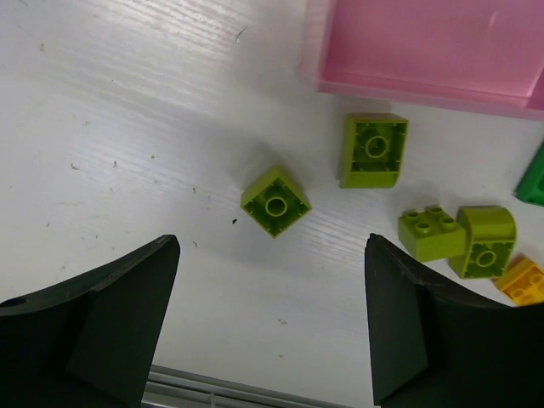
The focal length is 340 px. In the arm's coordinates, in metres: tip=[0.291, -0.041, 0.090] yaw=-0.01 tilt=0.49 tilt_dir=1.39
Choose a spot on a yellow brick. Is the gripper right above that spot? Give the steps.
Yellow brick: at (522, 284)
Going straight down, the gripper lands at: (254, 196)
Error right in the picture ≈ 0.199 m
Error up in the picture ≈ -0.076 m
Picture right, in the arm's axes = (cos(yaw), sin(yaw)) = (cos(-0.01), sin(-0.01)) = (1.000, -0.010)
Picture up, in the arm's axes = (-sin(yaw), cos(yaw)) = (0.010, 1.000)
Move = error right · picture right + error up · picture up = 0.199 · (1.000, -0.010) + (-0.076) · (0.010, 1.000) = (0.198, -0.078) m
New position = tip + move = (0.291, -0.041) + (0.198, -0.078) = (0.489, -0.119) m
Distance to move = √(0.198² + (-0.078)²) = 0.213 m
Lined up (within 0.02 m)? 0.213 ≥ 0.02, so no
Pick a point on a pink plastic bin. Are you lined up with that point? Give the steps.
Pink plastic bin: at (454, 54)
Going straight down, the gripper lands at: (254, 196)
Error right in the picture ≈ 0.117 m
Error up in the picture ≈ 0.080 m
Picture right, in the arm's axes = (cos(yaw), sin(yaw)) = (cos(-0.01), sin(-0.01)) = (1.000, -0.010)
Picture up, in the arm's axes = (-sin(yaw), cos(yaw)) = (0.010, 1.000)
Move = error right · picture right + error up · picture up = 0.117 · (1.000, -0.010) + 0.080 · (0.010, 1.000) = (0.118, 0.079) m
New position = tip + move = (0.291, -0.041) + (0.118, 0.079) = (0.409, 0.038) m
Distance to move = √(0.118² + 0.079²) = 0.142 m
Lined up (within 0.02 m)? 0.142 ≥ 0.02, so no
